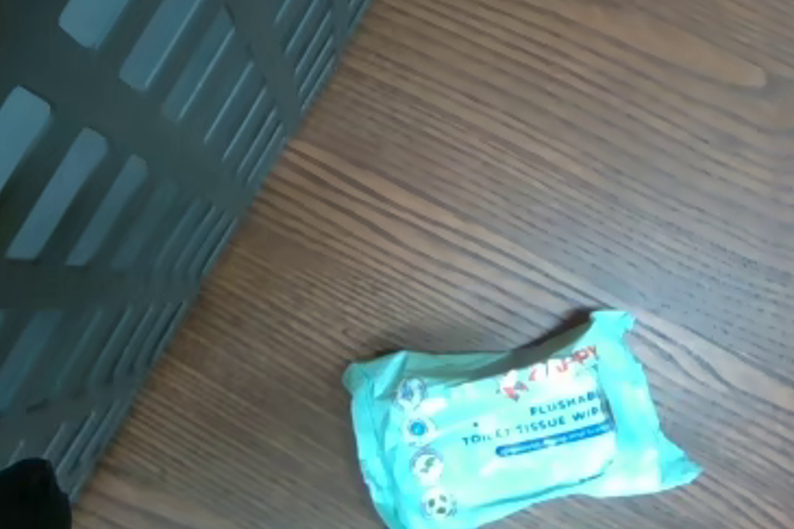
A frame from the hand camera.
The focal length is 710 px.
Q: how far are the fingertips from the teal wipes pack? Use m.
=> 0.186
